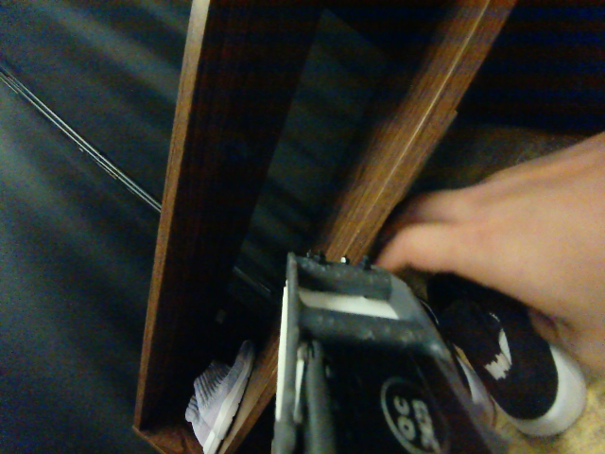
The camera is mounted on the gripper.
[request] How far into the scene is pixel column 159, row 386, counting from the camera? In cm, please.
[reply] 29.7
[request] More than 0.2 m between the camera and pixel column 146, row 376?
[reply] yes
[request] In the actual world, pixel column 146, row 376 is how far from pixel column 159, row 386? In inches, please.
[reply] 1.0
